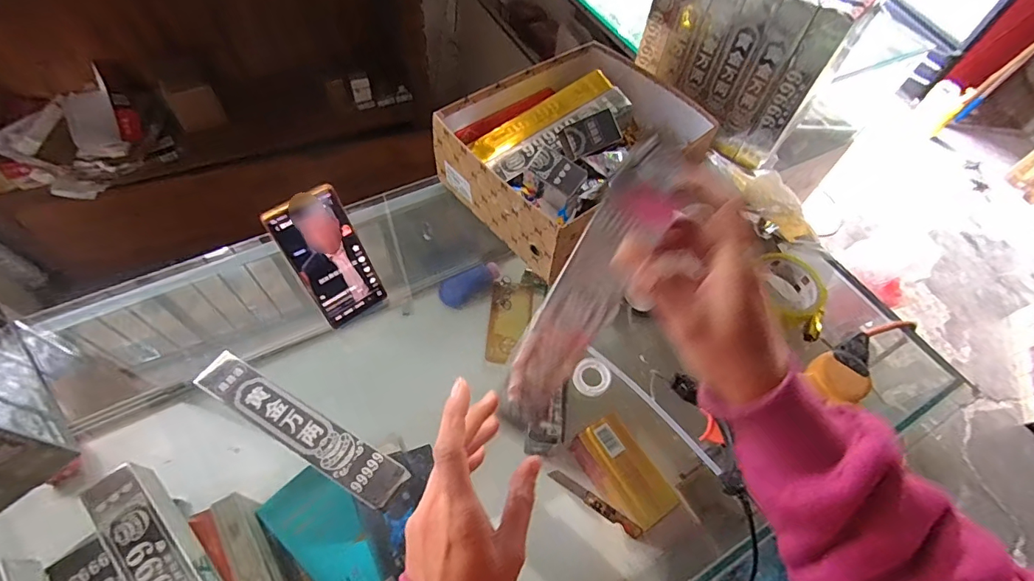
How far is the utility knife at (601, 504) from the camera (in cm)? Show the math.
Edges: (551, 471), (641, 536)
Real span across the view ~ 11.0 cm
Span in pixels = sqrt((641 - 551)**2 + (536 - 471)**2) = 111 px
Focal length ~ 460 px
Depth = focal length * real span / span in pixels = 460 * 11.0 / 111 = 45.6 cm
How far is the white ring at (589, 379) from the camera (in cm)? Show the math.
Edges: (578, 364), (605, 391)
Real span across the view ~ 4.4 cm
Span in pixels = sqrt((605 - 578)**2 + (391 - 364)**2) = 38 px
Depth = focal length * real span / span in pixels = 460 * 4.4 / 38 = 53.3 cm
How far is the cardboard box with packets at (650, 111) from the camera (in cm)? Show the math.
Edges: (477, 217), (651, 74)
Real span across the view ~ 30.7 cm
Span in pixels = sqrt((651 - 477)**2 + (217 - 74)**2) = 225 px
Depth = focal length * real span / span in pixels = 460 * 30.7 / 225 = 62.8 cm
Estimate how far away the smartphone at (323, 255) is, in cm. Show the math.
Edges: (292, 195), (362, 312)
Real span across the view ~ 14.8 cm
Span in pixels = sqrt((362 - 292)**2 + (312 - 195)**2) = 136 px
Depth = focal length * real span / span in pixels = 460 * 14.8 / 136 = 50.1 cm
